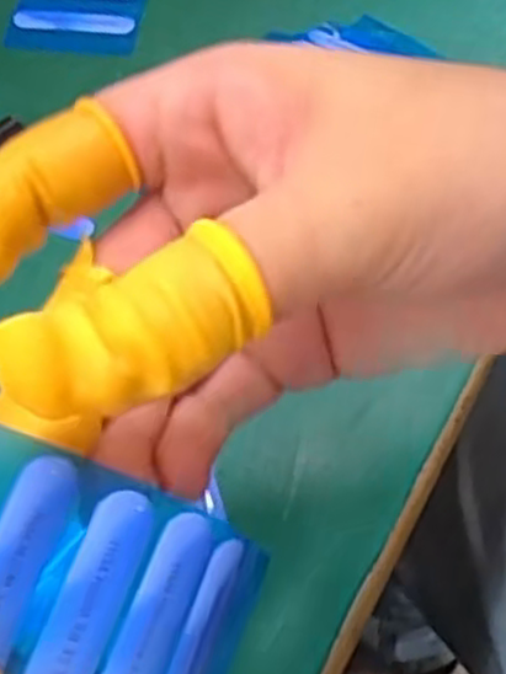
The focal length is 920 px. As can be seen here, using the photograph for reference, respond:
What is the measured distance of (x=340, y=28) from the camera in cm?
37.3

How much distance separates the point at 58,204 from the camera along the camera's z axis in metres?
0.167

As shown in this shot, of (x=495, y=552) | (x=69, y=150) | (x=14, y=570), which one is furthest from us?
(x=495, y=552)

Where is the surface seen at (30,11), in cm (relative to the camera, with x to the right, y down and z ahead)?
(-9.5, -13.9, 38.5)

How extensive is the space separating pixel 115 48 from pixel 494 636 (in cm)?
34.8

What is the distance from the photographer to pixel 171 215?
0.594 feet

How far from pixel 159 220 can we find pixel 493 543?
35.4cm

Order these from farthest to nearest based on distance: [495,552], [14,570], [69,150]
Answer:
[495,552], [69,150], [14,570]

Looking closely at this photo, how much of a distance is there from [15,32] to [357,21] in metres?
0.145

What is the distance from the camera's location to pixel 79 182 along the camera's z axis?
16.7 cm

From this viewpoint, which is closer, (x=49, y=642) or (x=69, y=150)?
(x=49, y=642)

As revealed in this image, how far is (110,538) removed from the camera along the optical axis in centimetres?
14.7

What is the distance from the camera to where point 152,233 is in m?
0.180

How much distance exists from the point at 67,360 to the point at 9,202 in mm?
43

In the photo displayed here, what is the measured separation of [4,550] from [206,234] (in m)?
0.056

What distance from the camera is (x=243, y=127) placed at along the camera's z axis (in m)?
0.167

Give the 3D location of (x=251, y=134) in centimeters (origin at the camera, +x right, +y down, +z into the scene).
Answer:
(0.0, -3.7, 16.6)

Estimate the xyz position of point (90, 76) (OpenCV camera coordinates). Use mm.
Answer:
(-66, -106, 368)

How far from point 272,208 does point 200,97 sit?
35mm

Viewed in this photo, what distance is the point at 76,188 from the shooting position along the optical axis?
0.549 feet

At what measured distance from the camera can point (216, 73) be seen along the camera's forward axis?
16.8cm

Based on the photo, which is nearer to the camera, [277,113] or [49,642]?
[49,642]
